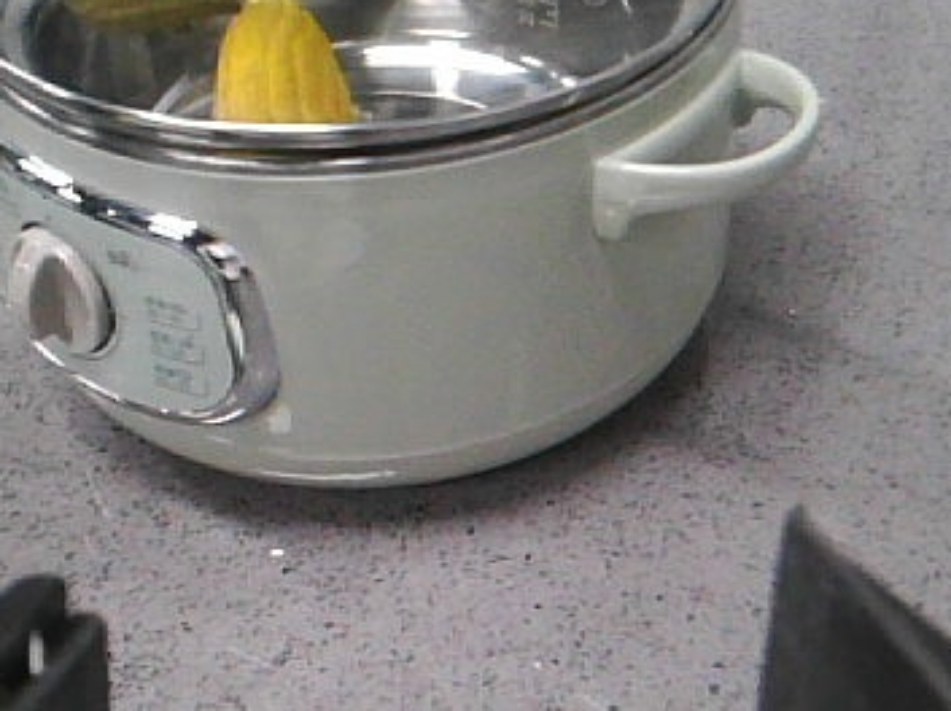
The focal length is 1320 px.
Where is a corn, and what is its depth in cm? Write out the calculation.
Position in the image: (281, 74)
Endpoints: (219, 56), (335, 56)
Span in pixels = 335 − 219 = 116 px
Physical span ≈ 4.0 cm
Depth = focal length × physical span ÷ span in pixels = 1320 × 4.0 ÷ 116 = 45.5 cm
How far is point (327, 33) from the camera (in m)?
0.518
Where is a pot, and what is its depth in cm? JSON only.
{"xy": [418, 289], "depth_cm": 34.7}
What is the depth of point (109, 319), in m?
0.365
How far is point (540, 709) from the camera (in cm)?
35.8
